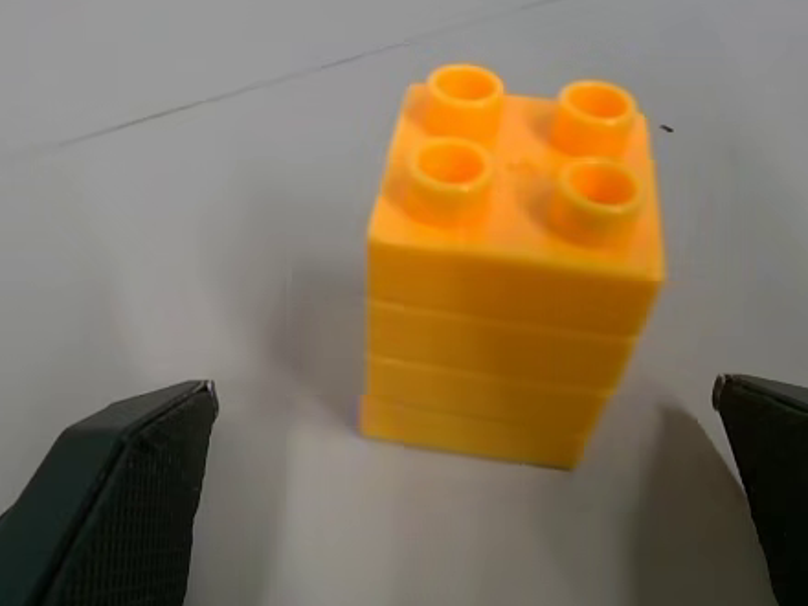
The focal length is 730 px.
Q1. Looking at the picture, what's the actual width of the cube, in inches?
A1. 1.2

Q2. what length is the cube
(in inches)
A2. 1.9

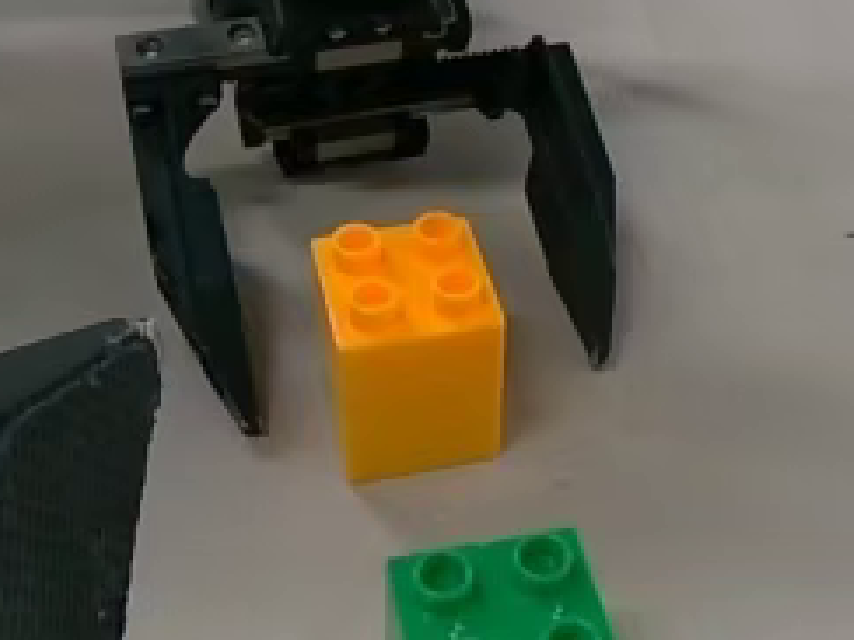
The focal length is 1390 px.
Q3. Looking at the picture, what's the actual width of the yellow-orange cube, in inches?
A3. 1.3

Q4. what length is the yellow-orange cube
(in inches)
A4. 1.9

